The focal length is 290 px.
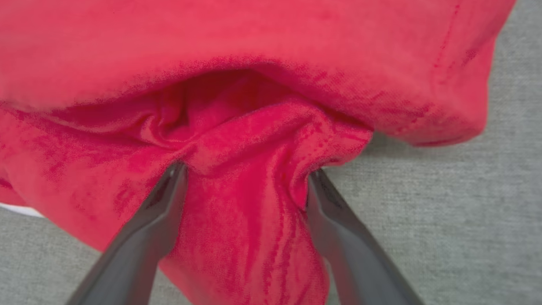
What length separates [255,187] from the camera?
0.342ft

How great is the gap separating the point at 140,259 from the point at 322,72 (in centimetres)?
6.9

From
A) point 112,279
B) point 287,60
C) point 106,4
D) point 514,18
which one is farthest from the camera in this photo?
point 514,18

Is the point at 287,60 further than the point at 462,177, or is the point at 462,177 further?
the point at 462,177

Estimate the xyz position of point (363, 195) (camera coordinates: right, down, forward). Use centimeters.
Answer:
(3.4, 1.6, 11.3)

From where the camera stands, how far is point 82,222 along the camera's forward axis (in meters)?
0.11

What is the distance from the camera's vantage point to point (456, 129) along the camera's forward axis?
95mm

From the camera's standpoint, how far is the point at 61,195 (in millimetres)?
111

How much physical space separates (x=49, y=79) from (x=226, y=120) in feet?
0.21

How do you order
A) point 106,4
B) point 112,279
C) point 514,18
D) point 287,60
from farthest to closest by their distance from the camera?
1. point 514,18
2. point 106,4
3. point 287,60
4. point 112,279

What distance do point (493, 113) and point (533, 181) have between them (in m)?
0.03

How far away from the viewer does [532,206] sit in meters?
0.10

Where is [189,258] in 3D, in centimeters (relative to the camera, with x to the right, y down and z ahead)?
(-3.0, 3.9, 10.5)

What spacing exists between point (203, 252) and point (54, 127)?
0.09 m

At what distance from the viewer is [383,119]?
9.1 cm

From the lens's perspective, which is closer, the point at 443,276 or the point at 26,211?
the point at 443,276

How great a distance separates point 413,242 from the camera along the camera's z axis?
0.343 ft

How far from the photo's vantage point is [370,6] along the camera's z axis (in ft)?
0.33

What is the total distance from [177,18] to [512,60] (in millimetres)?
134

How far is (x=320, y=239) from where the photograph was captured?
89 millimetres

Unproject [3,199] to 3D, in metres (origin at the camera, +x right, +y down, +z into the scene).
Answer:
(-0.128, 0.023, 0.120)

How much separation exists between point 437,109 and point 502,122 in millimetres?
47
